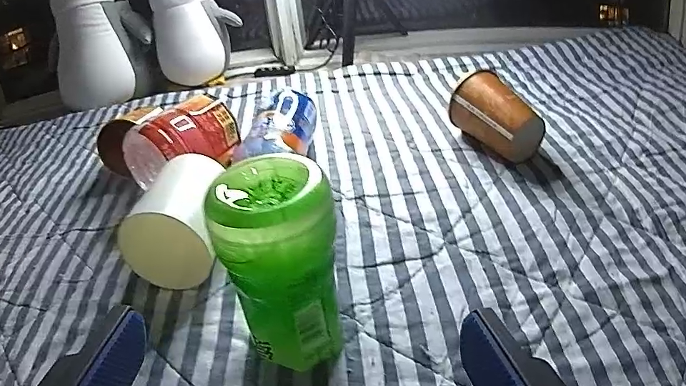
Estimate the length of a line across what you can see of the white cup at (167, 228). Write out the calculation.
Real size ≈ 10.9 cm
Endpoints: (161, 288), (176, 156)
Apparent size = √((176 - 161)² + (288 - 156)²) = 133 px
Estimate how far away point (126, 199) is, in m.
0.452
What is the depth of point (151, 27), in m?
0.690
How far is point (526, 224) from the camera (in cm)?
32.7
